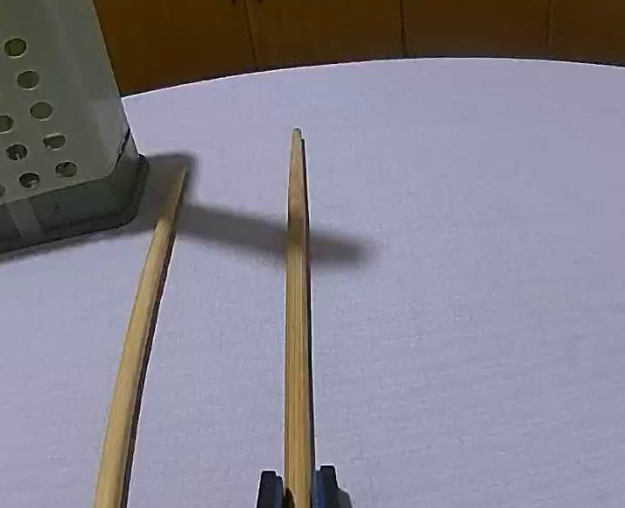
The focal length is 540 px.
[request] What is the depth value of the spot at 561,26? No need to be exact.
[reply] Around 133 cm
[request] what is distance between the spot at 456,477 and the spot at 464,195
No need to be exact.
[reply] Around 13 cm
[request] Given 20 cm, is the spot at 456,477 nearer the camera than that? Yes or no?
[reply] Yes
